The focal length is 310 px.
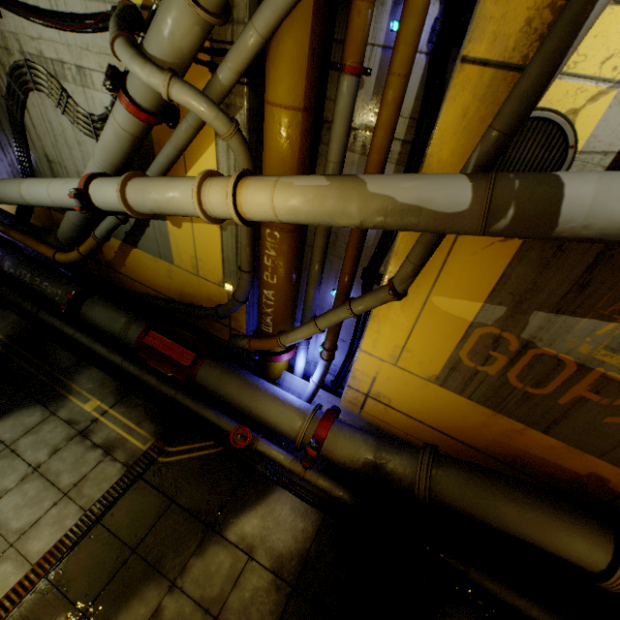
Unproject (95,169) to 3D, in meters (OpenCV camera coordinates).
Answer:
(-3.48, -2.29, 5.03)

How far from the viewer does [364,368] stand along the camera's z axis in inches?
224

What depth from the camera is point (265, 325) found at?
590 centimetres

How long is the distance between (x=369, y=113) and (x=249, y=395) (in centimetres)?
495

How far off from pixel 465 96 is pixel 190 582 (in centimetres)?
685

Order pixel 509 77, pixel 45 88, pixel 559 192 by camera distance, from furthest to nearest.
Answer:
pixel 45 88 > pixel 509 77 > pixel 559 192

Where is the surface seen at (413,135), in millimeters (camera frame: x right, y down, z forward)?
(1263, -2141, 3795)

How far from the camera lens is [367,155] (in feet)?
13.6

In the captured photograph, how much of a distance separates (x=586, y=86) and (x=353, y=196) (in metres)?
2.15

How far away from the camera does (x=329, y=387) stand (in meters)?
7.18

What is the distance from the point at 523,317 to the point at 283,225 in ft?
11.2

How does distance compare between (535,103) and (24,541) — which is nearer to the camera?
(535,103)

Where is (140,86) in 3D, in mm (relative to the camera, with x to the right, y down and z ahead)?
(-2082, -2750, 3818)

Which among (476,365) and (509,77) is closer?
(509,77)

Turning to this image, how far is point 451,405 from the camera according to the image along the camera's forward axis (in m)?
5.20

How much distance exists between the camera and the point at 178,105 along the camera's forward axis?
455 cm

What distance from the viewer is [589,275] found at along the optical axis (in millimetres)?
3352

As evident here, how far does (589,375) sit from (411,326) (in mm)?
2218

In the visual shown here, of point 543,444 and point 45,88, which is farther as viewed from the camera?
point 45,88

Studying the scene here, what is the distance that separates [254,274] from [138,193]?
213 cm

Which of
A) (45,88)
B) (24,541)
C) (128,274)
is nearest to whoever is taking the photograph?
(24,541)

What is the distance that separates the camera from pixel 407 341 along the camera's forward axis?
4.92 m

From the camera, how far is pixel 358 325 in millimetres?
5695
